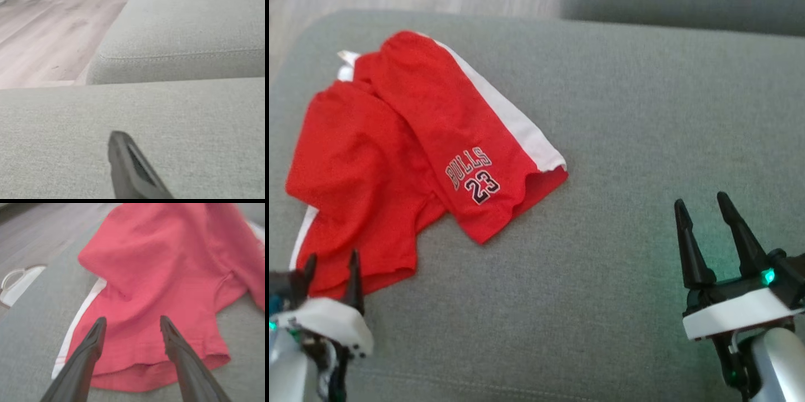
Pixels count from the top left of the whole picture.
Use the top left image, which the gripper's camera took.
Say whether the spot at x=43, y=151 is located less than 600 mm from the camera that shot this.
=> Yes
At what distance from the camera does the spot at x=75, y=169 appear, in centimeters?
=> ~25 cm
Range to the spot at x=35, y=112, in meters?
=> ~0.34 m
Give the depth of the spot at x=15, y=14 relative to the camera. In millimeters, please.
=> ~2685 mm
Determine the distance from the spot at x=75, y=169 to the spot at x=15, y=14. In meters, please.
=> ~2.72 m
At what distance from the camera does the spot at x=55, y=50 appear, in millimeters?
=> ~1715 mm
